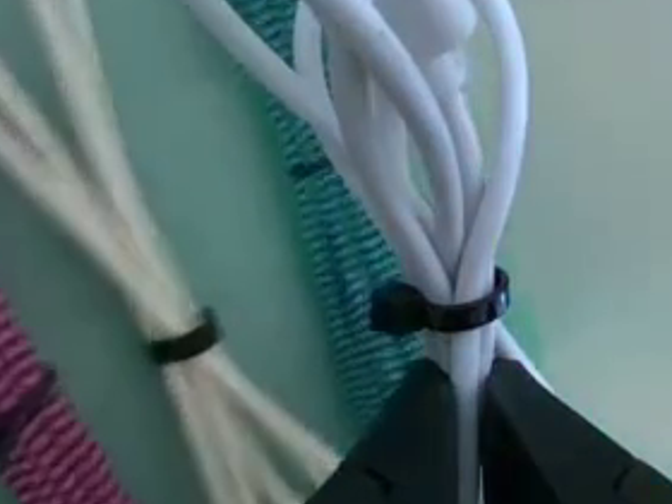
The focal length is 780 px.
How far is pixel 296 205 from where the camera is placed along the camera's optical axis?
0.156m

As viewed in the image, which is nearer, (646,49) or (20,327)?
(20,327)

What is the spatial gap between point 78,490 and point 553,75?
156mm

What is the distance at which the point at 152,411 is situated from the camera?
0.141 metres

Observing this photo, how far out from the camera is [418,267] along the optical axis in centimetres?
10.0

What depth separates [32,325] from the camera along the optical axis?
0.128m

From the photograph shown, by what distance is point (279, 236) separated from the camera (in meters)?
0.154

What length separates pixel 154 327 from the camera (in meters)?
0.134

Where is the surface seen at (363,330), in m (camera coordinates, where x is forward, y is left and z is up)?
(0.162, -0.006, -0.016)

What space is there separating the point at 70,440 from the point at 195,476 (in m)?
0.032

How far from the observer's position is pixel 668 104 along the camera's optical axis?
243mm

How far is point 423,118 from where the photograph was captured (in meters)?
0.092

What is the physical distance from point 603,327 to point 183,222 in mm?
136

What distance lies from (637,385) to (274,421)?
13.8 centimetres

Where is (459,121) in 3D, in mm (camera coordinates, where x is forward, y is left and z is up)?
(98, -16, 17)

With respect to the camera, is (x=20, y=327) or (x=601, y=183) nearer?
(x=20, y=327)

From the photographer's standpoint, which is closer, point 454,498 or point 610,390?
point 454,498

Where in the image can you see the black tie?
[442, 308]
